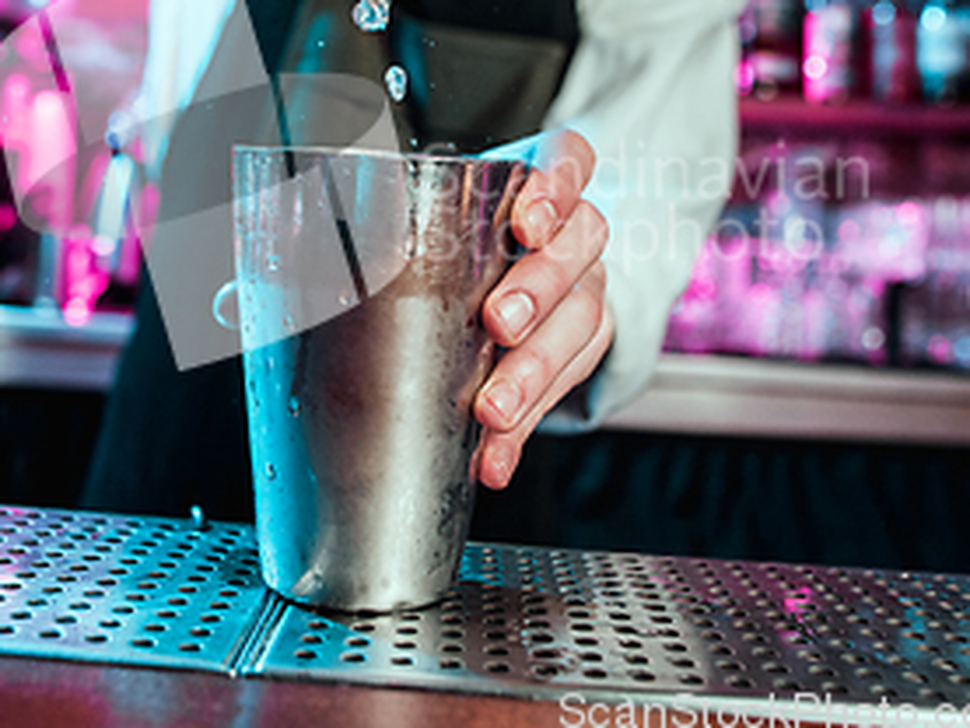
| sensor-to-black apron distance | 1.3 m |
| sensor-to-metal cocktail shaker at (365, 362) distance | 0.6 m |
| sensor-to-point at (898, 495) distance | 1.8 m |
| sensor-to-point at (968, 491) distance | 1.7 m |
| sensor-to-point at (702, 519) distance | 1.7 m |
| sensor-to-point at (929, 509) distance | 1.7 m |
